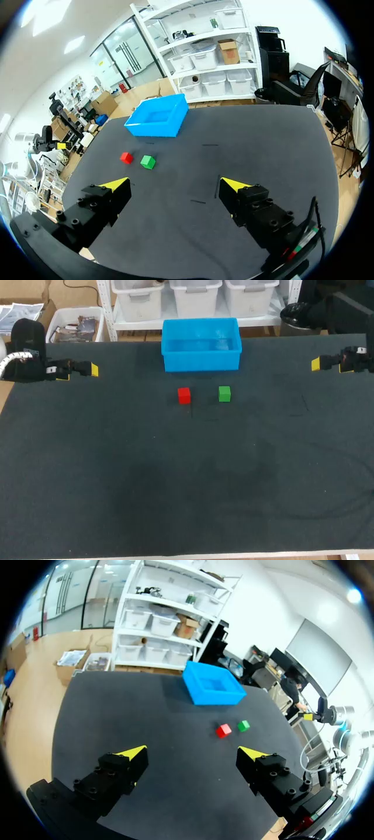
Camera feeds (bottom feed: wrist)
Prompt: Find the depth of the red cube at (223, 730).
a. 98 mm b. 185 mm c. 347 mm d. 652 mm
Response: c

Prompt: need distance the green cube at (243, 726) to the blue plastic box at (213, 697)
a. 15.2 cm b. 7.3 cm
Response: a

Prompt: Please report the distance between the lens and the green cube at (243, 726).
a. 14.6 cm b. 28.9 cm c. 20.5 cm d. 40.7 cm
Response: d

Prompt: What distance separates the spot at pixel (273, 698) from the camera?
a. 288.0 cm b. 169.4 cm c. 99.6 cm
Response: b

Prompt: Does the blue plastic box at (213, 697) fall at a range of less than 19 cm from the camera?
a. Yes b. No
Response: b

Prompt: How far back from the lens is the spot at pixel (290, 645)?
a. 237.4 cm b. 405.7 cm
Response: a

